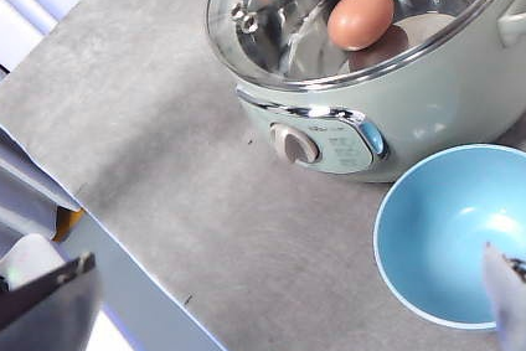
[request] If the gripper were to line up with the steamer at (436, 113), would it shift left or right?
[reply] right
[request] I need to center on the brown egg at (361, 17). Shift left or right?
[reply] right
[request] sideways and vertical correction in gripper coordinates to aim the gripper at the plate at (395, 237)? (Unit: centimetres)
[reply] 6.6 centimetres to the right, then 11.3 centimetres down
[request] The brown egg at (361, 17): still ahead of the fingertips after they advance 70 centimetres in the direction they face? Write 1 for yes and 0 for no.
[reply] 0
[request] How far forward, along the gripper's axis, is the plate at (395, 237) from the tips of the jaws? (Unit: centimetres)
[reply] 21.8 centimetres
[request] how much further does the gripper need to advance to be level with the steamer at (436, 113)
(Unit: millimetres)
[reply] 226 millimetres
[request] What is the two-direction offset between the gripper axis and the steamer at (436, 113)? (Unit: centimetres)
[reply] 8.8 centimetres to the right, then 2.8 centimetres down
